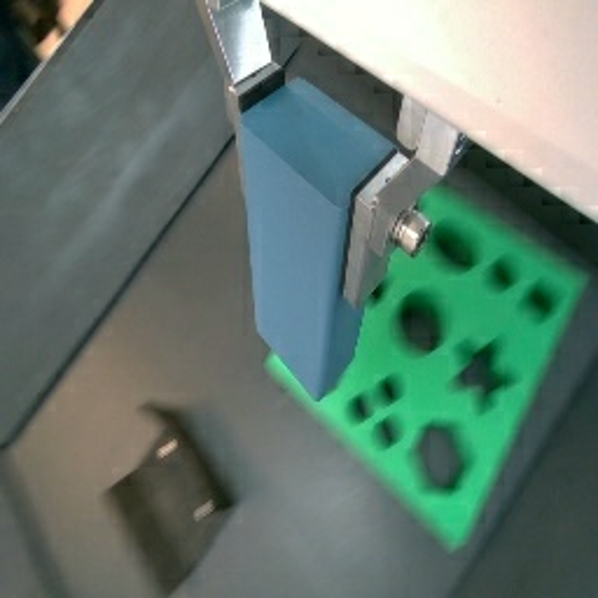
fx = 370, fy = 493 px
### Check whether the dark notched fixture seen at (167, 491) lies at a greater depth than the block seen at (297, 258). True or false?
True

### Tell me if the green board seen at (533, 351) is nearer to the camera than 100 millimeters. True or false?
False

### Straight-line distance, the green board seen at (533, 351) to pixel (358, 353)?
Roughly 167 millimeters

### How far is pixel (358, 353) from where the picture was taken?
Roughly 388 millimeters

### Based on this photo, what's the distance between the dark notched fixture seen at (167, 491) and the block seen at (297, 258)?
Roughly 390 millimeters

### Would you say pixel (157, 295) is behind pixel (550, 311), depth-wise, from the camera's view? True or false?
True

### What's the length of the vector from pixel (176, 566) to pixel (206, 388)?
Roughly 155 millimeters

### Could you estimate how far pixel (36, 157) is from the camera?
Roughly 475 millimeters

